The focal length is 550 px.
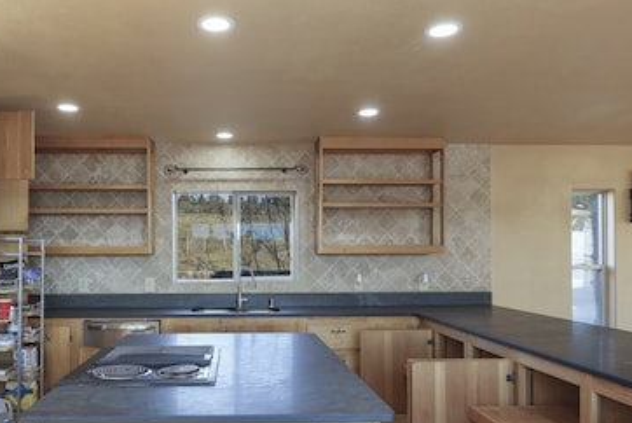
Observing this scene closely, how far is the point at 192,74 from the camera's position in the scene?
2830 mm

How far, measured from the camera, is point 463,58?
9.14 ft

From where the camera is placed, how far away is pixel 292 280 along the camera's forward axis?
15.3 ft

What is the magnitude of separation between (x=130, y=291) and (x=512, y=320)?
9.66 feet

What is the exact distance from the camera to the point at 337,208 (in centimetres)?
474

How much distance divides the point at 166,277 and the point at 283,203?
1.19 meters

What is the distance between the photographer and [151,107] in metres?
3.44

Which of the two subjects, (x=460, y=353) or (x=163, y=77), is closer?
(x=163, y=77)

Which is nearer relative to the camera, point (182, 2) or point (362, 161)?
point (182, 2)

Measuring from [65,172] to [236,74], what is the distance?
231 cm

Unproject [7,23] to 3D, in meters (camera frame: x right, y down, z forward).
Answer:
(-1.25, -0.76, 2.13)

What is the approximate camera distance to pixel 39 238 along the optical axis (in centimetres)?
431

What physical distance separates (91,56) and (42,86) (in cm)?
63

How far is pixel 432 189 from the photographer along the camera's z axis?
483 cm

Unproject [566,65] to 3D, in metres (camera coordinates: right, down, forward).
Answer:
(1.23, -0.72, 2.94)

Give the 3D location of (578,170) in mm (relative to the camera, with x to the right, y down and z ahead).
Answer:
(2251, -341, 5072)

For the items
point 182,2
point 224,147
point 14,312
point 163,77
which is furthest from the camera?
point 224,147

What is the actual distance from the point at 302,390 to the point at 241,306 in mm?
2867

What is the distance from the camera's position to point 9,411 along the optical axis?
3347 mm

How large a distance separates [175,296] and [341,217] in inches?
61.6

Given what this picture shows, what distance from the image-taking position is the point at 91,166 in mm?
4440

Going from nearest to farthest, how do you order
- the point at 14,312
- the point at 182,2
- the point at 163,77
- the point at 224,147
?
1. the point at 182,2
2. the point at 163,77
3. the point at 14,312
4. the point at 224,147

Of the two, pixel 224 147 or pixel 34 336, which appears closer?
pixel 34 336
